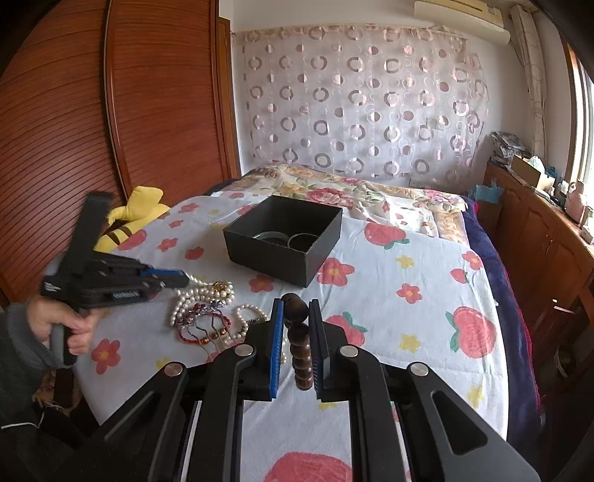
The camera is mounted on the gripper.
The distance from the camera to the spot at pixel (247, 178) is 135 cm.
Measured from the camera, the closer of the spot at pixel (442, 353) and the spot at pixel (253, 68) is the spot at pixel (442, 353).
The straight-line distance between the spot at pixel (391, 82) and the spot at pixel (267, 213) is 188 cm.
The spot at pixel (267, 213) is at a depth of 38 cm.
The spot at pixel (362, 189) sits 123 cm from the camera.
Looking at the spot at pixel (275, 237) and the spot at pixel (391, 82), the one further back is the spot at pixel (391, 82).
